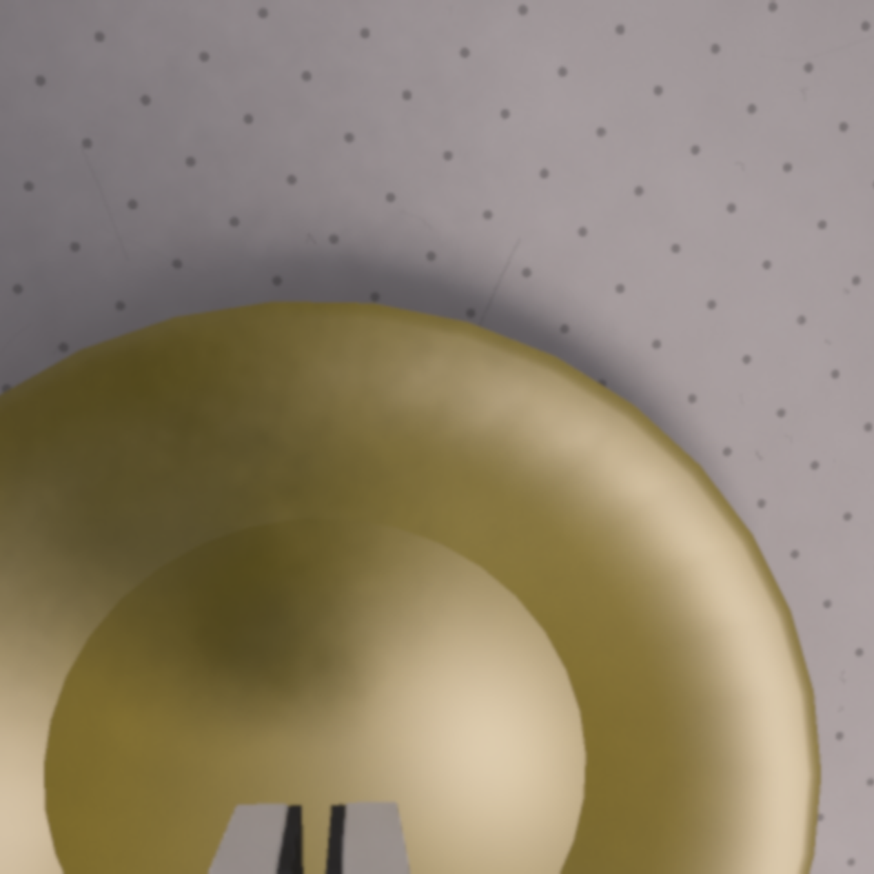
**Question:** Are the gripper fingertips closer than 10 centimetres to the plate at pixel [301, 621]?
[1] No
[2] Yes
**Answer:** 2

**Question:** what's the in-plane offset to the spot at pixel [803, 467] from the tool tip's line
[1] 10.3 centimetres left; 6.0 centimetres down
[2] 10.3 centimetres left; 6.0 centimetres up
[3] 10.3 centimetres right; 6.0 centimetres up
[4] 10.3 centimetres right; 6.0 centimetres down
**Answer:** 3

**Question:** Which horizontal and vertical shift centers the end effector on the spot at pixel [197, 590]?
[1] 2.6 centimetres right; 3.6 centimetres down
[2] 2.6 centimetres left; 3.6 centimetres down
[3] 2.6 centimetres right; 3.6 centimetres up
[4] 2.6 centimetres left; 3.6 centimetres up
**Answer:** 4

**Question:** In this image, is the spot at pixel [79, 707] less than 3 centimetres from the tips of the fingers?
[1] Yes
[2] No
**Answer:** 2

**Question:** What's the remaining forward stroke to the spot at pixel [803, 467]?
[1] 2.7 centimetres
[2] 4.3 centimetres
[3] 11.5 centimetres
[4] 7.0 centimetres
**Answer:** 2

